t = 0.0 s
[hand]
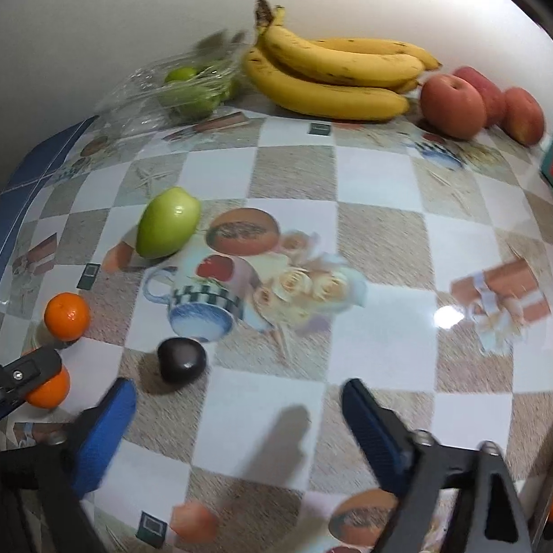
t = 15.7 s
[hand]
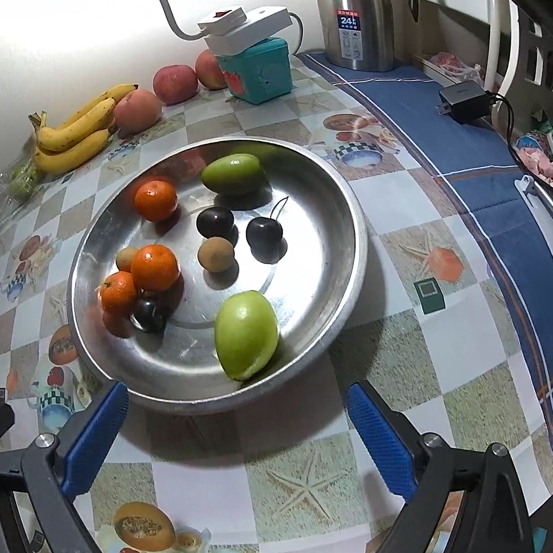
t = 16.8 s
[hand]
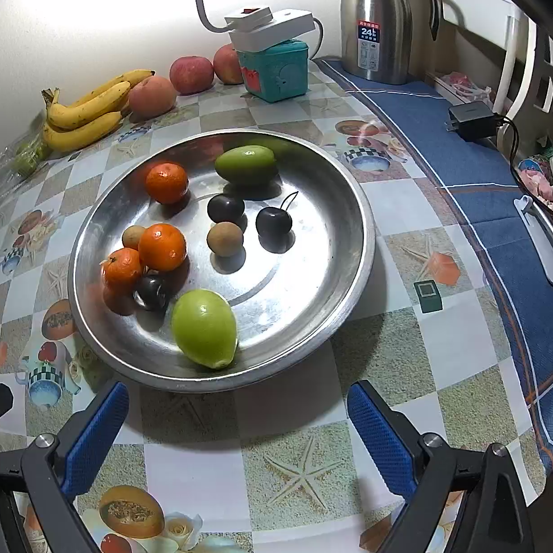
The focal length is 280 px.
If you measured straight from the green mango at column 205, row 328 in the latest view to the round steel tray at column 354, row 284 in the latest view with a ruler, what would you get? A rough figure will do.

Estimated: 88 mm.

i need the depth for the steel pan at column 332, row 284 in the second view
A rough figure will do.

Roughly 179 mm.

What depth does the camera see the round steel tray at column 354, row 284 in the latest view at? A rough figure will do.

The depth is 150 mm.

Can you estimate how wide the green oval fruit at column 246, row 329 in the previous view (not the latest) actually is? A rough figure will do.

roughly 38 mm

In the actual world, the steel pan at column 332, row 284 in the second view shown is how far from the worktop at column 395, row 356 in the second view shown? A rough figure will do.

About 65 mm, straight-line.

